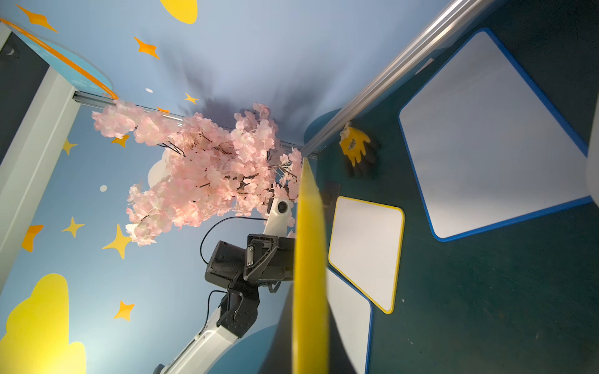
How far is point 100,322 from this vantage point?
62.6 cm

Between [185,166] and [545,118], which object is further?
[185,166]

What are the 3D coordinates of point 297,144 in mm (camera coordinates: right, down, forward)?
(-8, -139, 946)

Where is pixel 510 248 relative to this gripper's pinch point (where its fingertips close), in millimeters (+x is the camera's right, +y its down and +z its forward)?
(276, 37, 179)

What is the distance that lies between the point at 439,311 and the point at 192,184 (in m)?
0.563

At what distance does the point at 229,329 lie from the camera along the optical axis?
0.408 meters

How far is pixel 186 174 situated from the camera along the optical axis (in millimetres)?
547

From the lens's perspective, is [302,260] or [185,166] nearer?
[302,260]

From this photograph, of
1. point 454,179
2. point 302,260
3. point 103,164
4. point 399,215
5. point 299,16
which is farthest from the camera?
point 103,164

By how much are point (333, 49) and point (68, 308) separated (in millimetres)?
981

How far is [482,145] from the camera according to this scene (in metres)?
0.325

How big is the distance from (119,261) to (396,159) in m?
0.871

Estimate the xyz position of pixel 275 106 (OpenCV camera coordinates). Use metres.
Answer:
(-0.078, -0.216, 0.688)

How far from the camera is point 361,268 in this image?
542 mm

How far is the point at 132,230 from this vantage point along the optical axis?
1.485 feet

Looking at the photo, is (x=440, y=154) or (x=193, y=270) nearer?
(x=440, y=154)

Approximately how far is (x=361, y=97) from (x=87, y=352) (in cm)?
101.8

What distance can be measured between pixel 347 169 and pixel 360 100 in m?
0.207

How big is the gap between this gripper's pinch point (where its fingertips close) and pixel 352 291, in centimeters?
54.4

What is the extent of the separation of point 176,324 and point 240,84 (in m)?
0.741

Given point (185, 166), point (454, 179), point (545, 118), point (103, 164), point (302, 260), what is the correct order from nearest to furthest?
point (302, 260)
point (545, 118)
point (454, 179)
point (185, 166)
point (103, 164)

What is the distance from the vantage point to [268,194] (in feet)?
1.983

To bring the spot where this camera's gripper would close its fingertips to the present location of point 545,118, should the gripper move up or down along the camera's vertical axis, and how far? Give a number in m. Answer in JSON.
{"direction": "up", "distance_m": 0.119}

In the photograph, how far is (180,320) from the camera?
0.692 meters

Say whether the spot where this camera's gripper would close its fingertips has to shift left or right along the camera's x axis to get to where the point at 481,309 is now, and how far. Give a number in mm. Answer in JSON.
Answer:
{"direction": "right", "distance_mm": 253}

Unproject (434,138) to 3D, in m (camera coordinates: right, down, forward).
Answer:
(0.263, -0.070, 0.409)

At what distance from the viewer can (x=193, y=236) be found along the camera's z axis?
0.754 meters
